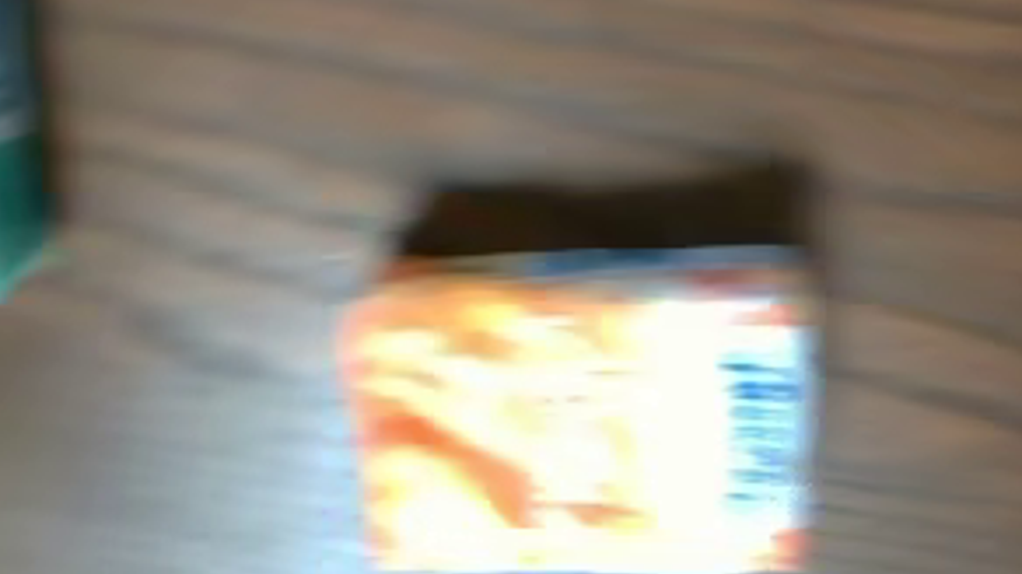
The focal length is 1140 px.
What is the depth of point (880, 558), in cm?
22.3
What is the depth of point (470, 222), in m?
0.21
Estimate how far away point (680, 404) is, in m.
0.19
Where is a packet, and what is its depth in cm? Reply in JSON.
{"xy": [582, 379], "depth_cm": 18.8}
